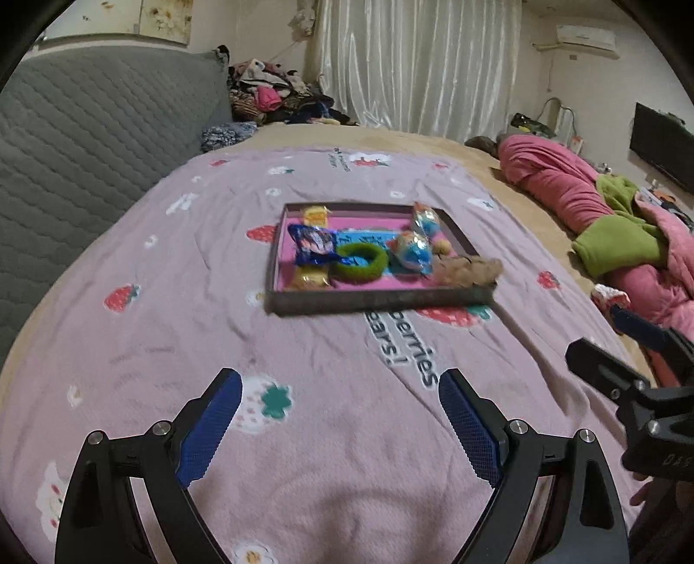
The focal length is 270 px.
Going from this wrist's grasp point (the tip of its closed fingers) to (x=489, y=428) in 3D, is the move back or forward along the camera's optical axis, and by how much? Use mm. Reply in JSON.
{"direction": "back", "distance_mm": 62}

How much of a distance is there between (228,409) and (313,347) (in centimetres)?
18.7

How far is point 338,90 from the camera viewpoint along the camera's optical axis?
1.91m

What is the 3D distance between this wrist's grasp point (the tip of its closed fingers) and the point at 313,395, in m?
0.12

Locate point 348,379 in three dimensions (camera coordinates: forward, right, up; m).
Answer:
(0.252, 0.005, -0.080)

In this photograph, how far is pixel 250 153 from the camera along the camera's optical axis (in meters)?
0.78

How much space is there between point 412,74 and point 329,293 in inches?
106.59

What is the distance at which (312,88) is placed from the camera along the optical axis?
1.87 metres

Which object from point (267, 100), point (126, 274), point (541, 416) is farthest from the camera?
point (267, 100)

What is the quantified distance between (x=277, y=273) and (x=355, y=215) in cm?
21.2

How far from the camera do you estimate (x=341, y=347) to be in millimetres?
284

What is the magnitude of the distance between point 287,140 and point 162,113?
1.850ft

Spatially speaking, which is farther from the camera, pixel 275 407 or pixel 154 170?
pixel 154 170

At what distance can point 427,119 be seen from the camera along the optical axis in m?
2.20

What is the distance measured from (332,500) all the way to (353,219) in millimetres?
434

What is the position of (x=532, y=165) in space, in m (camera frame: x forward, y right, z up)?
(0.701, 0.684, 0.476)

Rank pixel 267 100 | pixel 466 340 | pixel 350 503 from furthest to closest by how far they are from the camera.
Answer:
pixel 267 100
pixel 466 340
pixel 350 503

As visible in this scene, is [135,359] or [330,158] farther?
[330,158]

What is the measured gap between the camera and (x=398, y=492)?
16.7 cm

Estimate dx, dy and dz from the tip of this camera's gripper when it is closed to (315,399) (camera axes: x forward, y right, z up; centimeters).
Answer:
(10.3, -2.5, -5.9)

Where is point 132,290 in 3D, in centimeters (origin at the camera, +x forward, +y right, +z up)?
(30.0, -30.4, 1.1)

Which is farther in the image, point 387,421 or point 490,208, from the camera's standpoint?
point 490,208

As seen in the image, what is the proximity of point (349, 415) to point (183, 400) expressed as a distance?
6.30 inches

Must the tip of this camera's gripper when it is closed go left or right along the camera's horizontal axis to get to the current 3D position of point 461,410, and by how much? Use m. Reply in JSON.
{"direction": "right", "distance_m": 0.045}

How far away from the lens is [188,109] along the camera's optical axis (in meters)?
0.80

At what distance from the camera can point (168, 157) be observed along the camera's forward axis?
726mm

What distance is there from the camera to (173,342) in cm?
25.6
